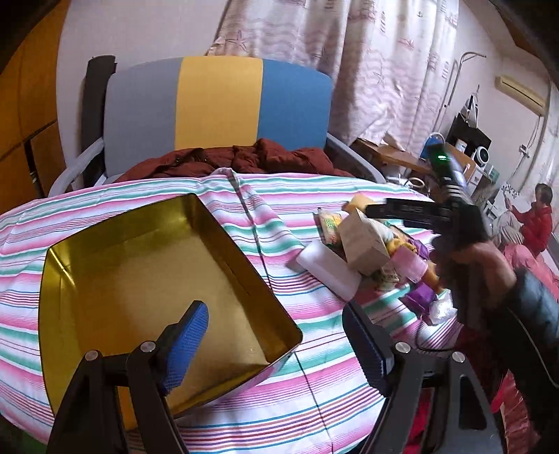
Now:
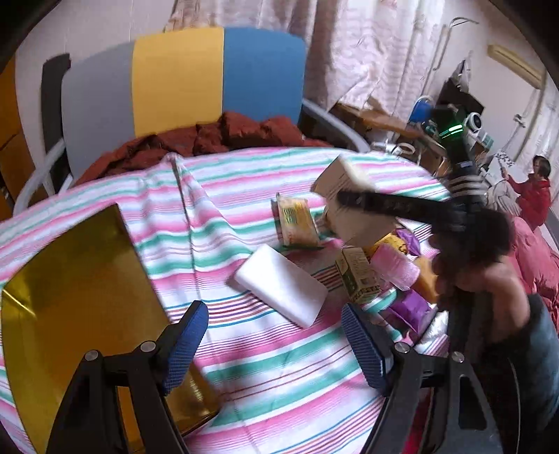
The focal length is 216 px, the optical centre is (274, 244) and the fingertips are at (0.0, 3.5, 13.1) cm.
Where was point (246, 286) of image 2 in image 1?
[305, 266]
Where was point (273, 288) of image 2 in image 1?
[325, 269]
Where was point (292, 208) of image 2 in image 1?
[331, 219]
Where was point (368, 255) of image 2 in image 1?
[389, 256]
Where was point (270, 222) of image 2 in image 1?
[313, 228]
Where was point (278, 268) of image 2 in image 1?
[327, 256]
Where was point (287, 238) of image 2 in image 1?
[329, 239]
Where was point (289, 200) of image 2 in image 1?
[328, 213]
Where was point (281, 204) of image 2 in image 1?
[323, 215]
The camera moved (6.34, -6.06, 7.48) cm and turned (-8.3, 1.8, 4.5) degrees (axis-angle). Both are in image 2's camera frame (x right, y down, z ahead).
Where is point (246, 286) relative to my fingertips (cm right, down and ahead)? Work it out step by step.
Same point in image 1: (305, 266)
Lens distortion: small
Corrected for the turn = (305, 266) rotated by (8.3, -1.8, -4.5) degrees = (298, 232)
Shift in y = 232 − 286 = -54 px
Pixels from centre = 232 − 244 = -12 px
Depth = (focal length × move down − pixels from centre × move ahead) ÷ shift = (216 × (-6.06) − (-12) × 7.48) ÷ (-54) = (-1308.96 − (-89.76)) ÷ (-54) = -1219.2 ÷ (-54) = 22.6 cm
Right of the camera ≈ -3.1 cm
Down from the camera ≈ 4.5 cm
Offset = (right, down, depth) − fingertips = (-3.1, 4.5, 22.6) − (0.0, 3.5, 13.1) = (-3.1, 1.0, 9.5) cm
Is that point where the fingertips would close? no
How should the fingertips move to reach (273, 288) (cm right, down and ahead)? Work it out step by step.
Same point in image 1: (325, 269)
Lens distortion: small
Corrected for the turn = (325, 269) rotated by (8.3, -1.8, -4.5) degrees = (318, 234)
Shift in y = 234 − 288 = -54 px
Pixels from centre = 234 − 244 = -10 px
Depth = (focal length × move down − pixels from centre × move ahead) ÷ shift = (216 × (-6.06) − (-10) × 7.48) ÷ (-54) = (-1308.96 − (-74.8)) ÷ (-54) = -1234.16 ÷ (-54) = 22.9 cm
Right of the camera = (x − centre x) × depth ÷ focal length = (273 − 274) × 22.9 ÷ 216 = -0.1 cm
Down from the camera = (y − centre y) × depth ÷ focal length = (288 − 244) × 22.9 ÷ 216 = 4.7 cm
Offset = (right, down, depth) − fingertips = (-0.1, 4.7, 22.9) − (0.0, 3.5, 13.1) = (-0.1, 1.2, 9.8) cm
Is that point where the fingertips would close? no
